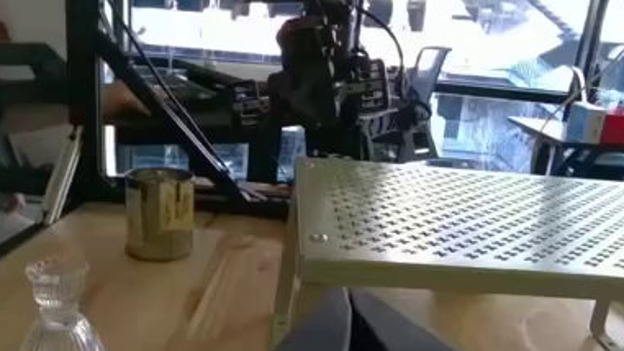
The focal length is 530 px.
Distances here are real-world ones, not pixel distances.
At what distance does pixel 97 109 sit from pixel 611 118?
2.190 m

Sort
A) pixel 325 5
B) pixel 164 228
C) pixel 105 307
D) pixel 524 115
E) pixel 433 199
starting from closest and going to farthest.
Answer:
pixel 433 199 < pixel 105 307 < pixel 164 228 < pixel 325 5 < pixel 524 115

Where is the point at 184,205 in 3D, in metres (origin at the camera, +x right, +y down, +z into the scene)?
(-0.139, 0.034, 0.575)

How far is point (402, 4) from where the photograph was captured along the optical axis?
3548 mm

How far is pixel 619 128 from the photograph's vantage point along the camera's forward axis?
2.272 m

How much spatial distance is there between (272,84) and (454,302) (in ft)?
1.007

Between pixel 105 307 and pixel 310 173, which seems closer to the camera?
pixel 310 173

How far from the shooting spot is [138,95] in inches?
28.76

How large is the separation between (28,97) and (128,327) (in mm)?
498

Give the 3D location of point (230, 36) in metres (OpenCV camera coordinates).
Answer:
(-0.549, -0.919, 3.624)

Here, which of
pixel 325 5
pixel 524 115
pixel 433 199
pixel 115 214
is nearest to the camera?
pixel 433 199

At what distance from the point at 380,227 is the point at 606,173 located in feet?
9.299

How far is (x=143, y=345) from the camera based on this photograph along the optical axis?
42.6 centimetres

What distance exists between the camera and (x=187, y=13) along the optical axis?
363.5 cm

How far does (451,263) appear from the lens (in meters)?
0.262

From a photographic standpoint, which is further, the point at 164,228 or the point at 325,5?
the point at 325,5

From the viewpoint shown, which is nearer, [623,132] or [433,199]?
[433,199]

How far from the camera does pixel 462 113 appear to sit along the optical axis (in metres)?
3.650

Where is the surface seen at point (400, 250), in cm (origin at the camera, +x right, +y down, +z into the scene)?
(4.6, 3.9, 27.4)

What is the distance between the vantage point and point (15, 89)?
2.576ft

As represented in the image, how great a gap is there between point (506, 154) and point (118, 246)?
3453 millimetres

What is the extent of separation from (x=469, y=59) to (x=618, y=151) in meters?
1.459

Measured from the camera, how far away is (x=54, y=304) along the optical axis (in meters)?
0.348
